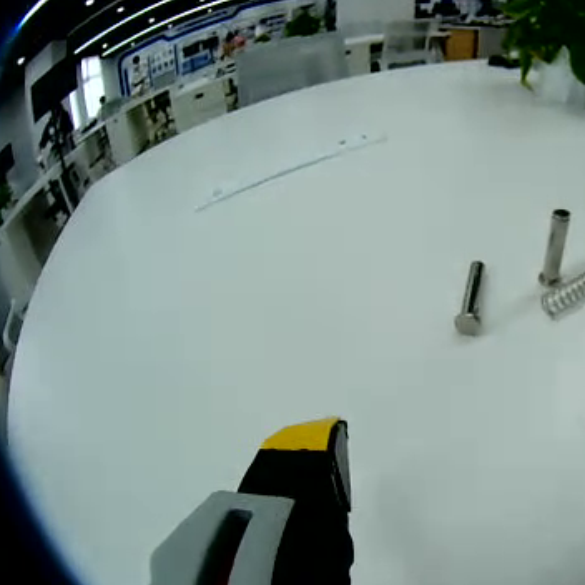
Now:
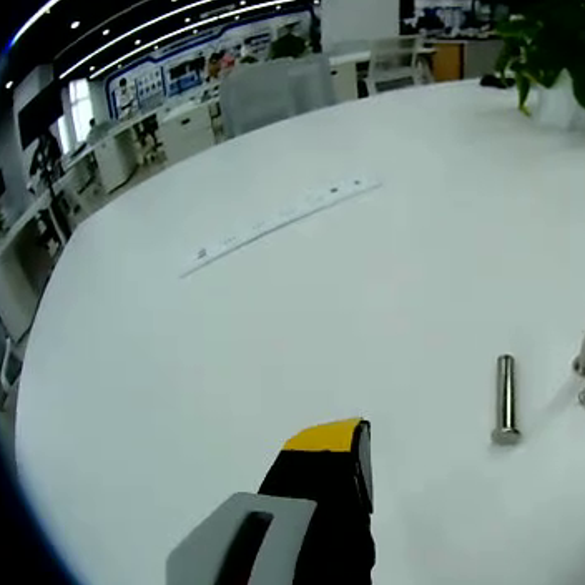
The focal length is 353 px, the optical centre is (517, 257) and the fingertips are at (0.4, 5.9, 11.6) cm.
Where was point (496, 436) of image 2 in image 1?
[458, 322]
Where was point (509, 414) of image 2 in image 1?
[472, 302]
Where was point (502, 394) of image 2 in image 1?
[469, 289]
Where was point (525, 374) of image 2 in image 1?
[494, 280]
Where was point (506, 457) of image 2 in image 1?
[466, 345]
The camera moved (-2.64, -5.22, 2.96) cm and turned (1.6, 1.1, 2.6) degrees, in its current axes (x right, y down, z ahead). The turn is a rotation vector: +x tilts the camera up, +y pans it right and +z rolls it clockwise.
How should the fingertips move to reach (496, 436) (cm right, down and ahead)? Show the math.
Match in image 1: (458, 322)
Lens distortion: too large to triangulate
Depth ~ 18.1 cm
Right of the camera ~ -1.2 cm
Down from the camera ~ 10.1 cm
From the fingertips = (right, down, depth) - fingertips = (-1.2, 10.1, 18.1) - (0.4, 5.9, 11.6) = (-1.6, 4.2, 6.5) cm
If I closed now, would that point be between the fingertips? no
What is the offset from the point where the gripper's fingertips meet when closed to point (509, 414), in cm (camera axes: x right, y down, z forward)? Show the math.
Match in image 1: (472, 302)
Lens distortion: too large to triangulate
Depth ~ 19.1 cm
Right of the camera ~ -0.5 cm
Down from the camera ~ 9.2 cm
From the fingertips = (right, down, depth) - fingertips = (-0.5, 9.2, 19.1) - (0.4, 5.9, 11.6) = (-0.9, 3.3, 7.5) cm
If I closed now, would that point be between the fingertips? no
